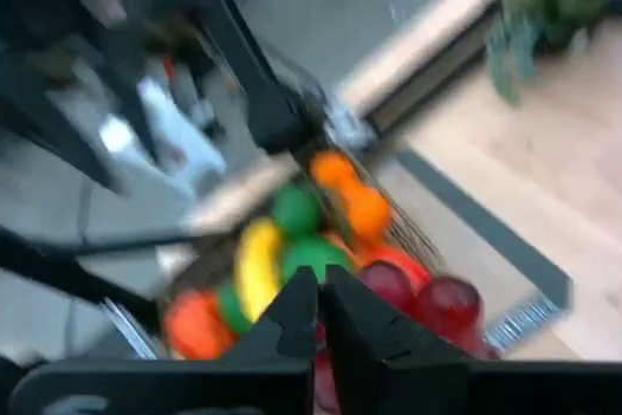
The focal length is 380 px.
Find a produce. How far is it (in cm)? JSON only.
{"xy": [313, 253], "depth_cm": 33.3}
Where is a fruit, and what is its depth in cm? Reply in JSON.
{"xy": [258, 276], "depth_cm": 34.0}
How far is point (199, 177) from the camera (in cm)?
232.8
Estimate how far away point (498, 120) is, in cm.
45.5
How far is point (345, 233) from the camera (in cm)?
36.0
